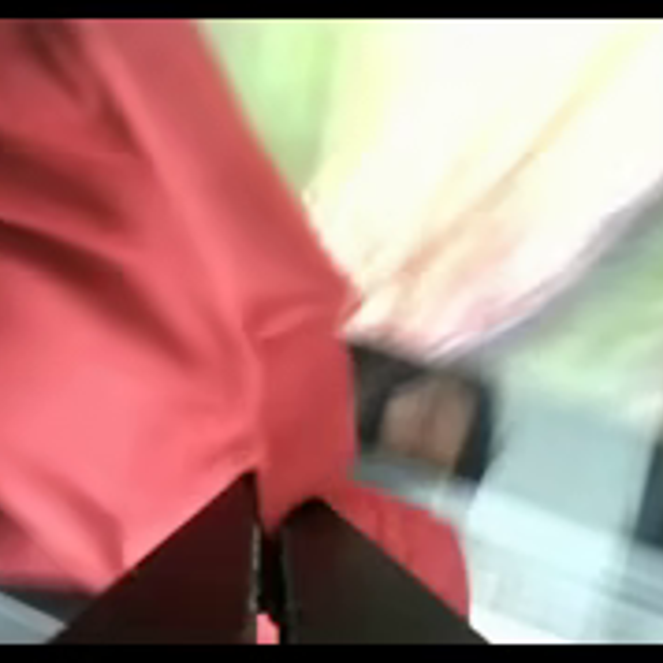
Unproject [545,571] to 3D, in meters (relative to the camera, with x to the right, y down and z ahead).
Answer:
(0.058, 0.066, 0.237)

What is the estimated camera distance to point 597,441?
20.2 centimetres

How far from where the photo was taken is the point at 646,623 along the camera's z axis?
0.771 feet

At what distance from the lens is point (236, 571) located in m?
0.116

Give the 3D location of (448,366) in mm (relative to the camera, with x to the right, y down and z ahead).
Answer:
(27, 8, 204)

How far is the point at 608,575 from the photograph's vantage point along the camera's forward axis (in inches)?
9.03

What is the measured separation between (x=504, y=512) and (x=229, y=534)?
118mm

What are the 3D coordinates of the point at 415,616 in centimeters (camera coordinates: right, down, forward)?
(1.0, 3.5, 10.4)

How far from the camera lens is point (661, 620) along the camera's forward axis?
23.2cm

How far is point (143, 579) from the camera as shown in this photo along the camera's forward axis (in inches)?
4.34

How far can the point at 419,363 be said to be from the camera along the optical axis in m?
0.207

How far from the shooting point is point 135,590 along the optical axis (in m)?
0.106

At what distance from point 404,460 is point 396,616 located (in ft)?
0.413

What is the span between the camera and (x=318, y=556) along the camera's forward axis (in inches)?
4.82
